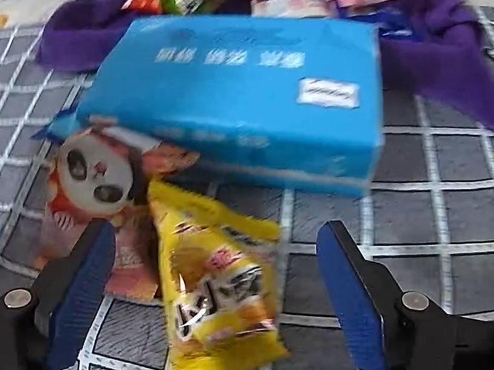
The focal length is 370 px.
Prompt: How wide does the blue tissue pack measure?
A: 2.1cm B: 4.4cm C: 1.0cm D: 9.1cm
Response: D

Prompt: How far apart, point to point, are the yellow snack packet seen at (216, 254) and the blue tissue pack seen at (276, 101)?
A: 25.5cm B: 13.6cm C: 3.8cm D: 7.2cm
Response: D

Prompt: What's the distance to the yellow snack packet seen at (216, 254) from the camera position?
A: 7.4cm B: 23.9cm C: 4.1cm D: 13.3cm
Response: D

